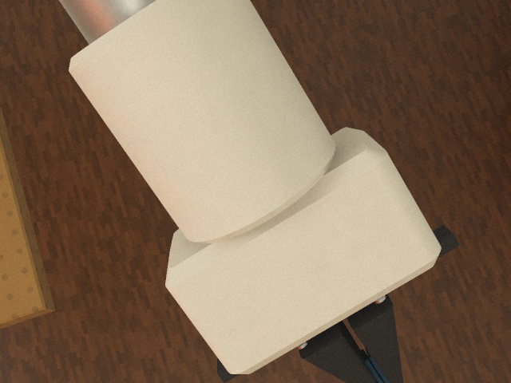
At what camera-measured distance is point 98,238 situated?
1369 millimetres

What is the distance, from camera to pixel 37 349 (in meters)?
1.32

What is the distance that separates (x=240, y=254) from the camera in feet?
0.78

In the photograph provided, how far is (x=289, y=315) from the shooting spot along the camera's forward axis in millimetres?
245

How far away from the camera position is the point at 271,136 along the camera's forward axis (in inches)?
8.70

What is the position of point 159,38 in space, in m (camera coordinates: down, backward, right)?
(-0.047, -0.206, -0.029)

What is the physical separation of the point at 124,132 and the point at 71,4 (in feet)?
0.15

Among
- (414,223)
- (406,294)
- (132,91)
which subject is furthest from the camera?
(406,294)

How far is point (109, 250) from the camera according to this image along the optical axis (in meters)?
1.36

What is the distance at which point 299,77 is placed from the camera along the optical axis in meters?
1.45

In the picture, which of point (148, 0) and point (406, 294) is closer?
point (148, 0)

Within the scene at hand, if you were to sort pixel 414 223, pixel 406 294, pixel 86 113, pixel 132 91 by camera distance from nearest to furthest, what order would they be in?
pixel 132 91, pixel 414 223, pixel 406 294, pixel 86 113

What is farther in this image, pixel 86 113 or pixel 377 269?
pixel 86 113

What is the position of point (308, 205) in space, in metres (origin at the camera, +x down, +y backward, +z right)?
(0.005, -0.233, 0.018)

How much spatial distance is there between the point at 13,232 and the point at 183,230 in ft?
1.21

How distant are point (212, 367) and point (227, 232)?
1133 millimetres

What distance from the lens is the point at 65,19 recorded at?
1480mm

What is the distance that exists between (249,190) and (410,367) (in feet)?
3.87

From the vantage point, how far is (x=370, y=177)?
232mm

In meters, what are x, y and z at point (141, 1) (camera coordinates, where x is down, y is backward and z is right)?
(-0.060, -0.214, -0.036)

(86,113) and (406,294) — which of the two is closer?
(406,294)

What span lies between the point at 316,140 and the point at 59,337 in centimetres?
120.3

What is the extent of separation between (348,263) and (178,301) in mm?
62
